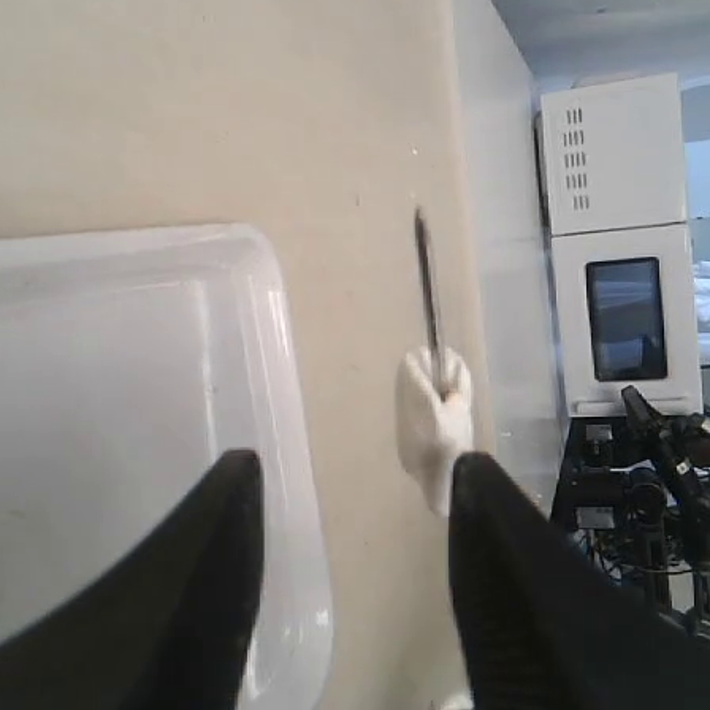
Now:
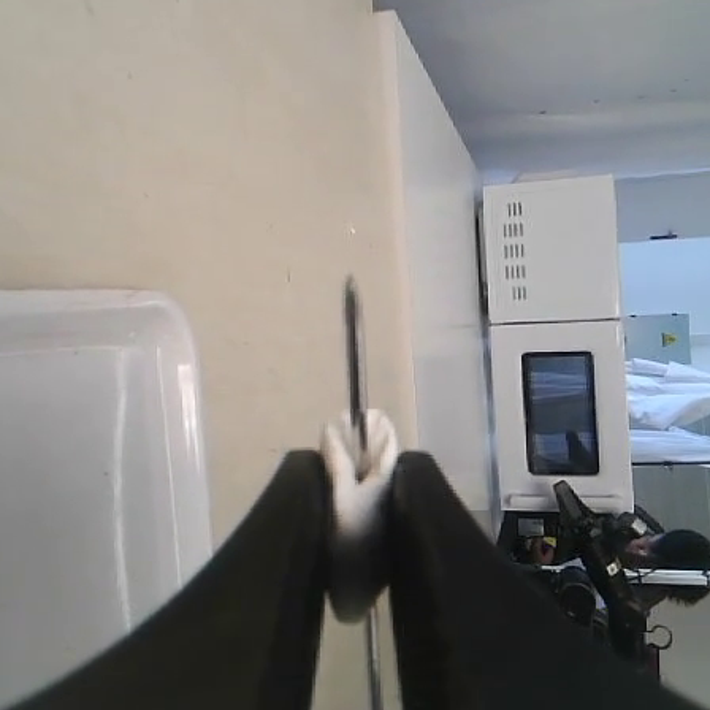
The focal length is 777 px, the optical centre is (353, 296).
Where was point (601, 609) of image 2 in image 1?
[672, 506]
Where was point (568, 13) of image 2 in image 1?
out of view
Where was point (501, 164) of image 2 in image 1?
[558, 69]
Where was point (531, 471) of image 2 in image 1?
[598, 378]
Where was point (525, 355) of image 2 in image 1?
[589, 265]
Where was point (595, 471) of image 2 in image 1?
[662, 375]
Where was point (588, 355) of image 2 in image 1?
[654, 261]
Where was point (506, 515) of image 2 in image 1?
[573, 422]
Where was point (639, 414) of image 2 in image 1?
[707, 317]
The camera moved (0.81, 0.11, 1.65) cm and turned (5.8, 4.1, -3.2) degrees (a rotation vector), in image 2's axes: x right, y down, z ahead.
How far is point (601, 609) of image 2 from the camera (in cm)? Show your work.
Match in image 1: (672, 506)
Lens distortion: small
Corrected for the turn = (672, 506) rotated by (-5.8, -4.1, 3.2) degrees = (604, 603)
Parallax in y = 603 - 609 = -6 px, too small to triangulate
Estimated depth ≈ 129.9 cm
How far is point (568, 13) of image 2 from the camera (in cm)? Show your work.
Match in image 1: out of view, so can't triangulate
Estimated depth ≈ 112.3 cm
